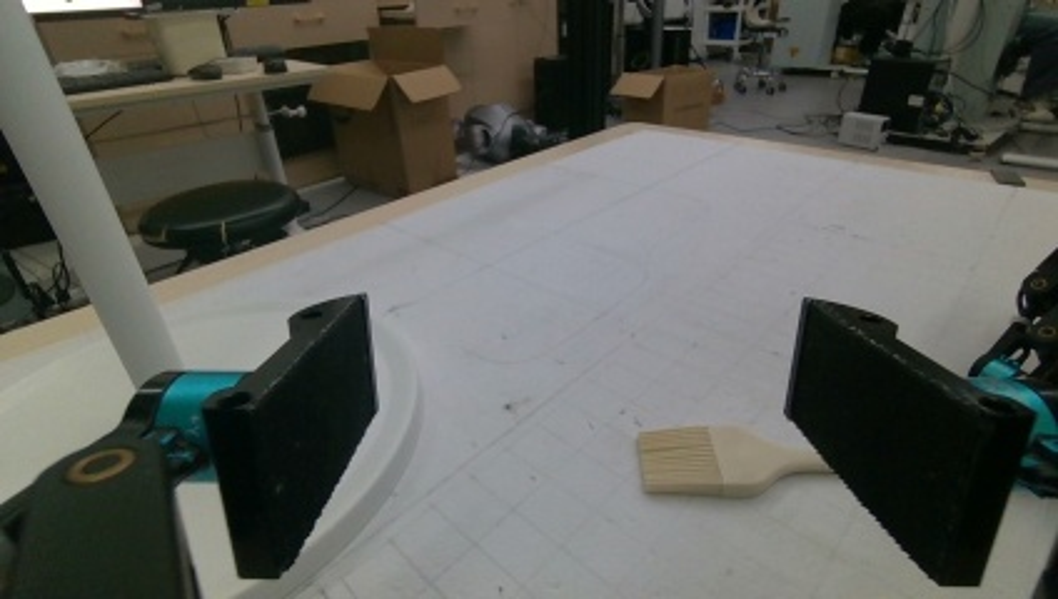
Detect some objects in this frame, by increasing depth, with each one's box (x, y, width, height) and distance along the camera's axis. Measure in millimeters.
1. white pole: [0, 0, 180, 387], 165 mm
2. wooden pastry brush: [636, 427, 195, 70], 220 mm
3. white desk: [155, 127, 903, 472], 329 mm
4. black round stool: [137, 180, 170, 92], 1041 mm
5. computer keyboard: [57, 67, 115, 28], 1380 mm
6. white desk: [67, 60, 260, 122], 1386 mm
7. white plastic box: [145, 10, 82, 67], 1436 mm
8. white pole: [250, 92, 37, 93], 1803 mm
9. cardboard box: [309, 27, 153, 170], 2245 mm
10. white plastic box: [838, 112, 50, 38], 2945 mm
11. cardboard box: [611, 65, 103, 65], 2953 mm
12. office chair: [734, 0, 55, 95], 4842 mm

